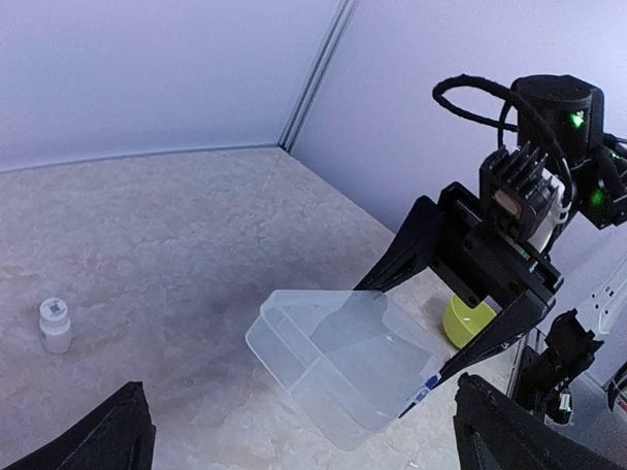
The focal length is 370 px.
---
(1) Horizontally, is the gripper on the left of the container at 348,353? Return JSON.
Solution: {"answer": true}
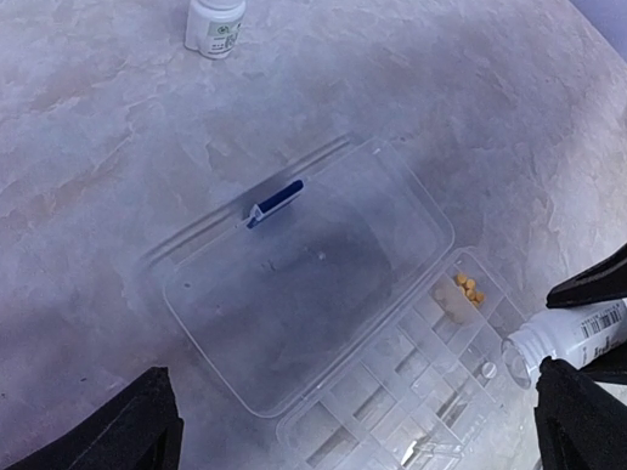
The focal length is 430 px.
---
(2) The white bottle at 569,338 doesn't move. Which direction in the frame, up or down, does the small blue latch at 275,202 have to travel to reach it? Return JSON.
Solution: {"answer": "down"}
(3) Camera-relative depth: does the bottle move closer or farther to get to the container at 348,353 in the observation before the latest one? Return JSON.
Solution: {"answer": "closer"}
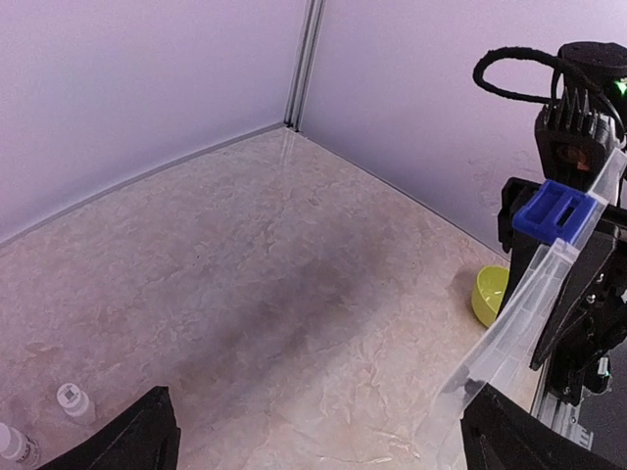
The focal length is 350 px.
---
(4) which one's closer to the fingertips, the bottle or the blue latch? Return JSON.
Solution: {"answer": "blue latch"}
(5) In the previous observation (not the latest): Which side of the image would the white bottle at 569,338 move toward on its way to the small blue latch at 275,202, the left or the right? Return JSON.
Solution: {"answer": "left"}
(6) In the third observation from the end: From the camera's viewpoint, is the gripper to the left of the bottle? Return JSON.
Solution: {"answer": false}
